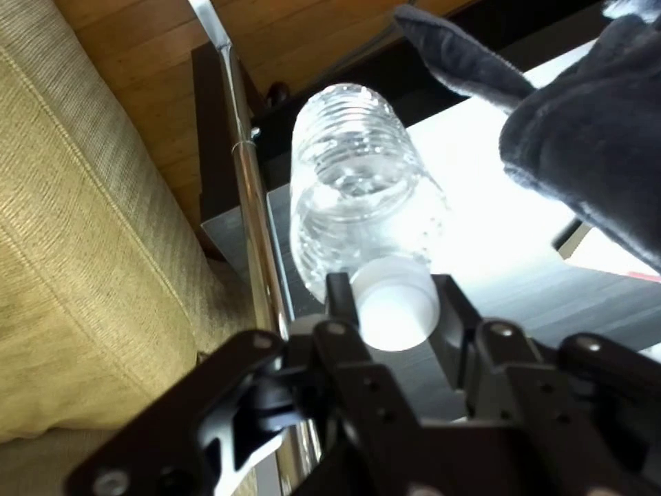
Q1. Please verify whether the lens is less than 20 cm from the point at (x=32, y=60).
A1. no

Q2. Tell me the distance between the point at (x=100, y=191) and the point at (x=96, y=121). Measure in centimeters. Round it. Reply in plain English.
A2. Close to 16 cm.

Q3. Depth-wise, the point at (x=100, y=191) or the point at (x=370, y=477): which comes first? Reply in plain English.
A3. Should be the point at (x=370, y=477).

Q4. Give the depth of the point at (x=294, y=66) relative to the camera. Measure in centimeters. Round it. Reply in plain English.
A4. Roughly 83 cm.

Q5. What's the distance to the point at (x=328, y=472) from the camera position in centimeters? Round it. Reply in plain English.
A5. Maybe 8 cm.

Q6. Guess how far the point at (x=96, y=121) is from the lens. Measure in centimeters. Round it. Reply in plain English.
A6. Looks like 62 cm.

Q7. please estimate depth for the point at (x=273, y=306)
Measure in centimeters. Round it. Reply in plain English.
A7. It's 33 cm away.

